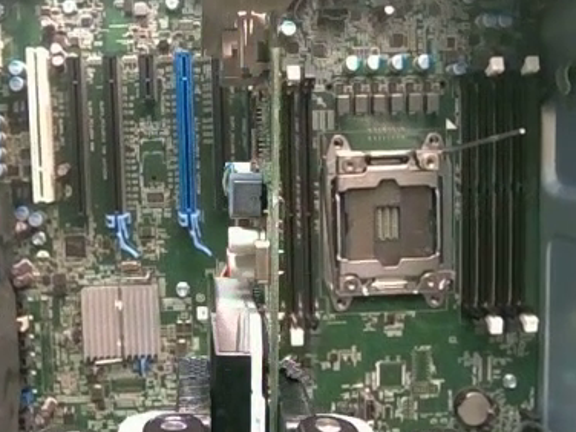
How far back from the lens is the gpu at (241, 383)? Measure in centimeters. Close to 12.3 centimeters.
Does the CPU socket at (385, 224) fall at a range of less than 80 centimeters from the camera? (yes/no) yes
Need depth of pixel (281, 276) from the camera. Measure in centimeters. 35.5 centimeters.
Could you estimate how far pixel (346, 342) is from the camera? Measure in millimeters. Depth: 369 millimeters.
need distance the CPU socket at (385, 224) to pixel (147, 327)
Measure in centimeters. They're about 15.0 centimeters apart.
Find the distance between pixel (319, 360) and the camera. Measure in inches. 14.5 inches.
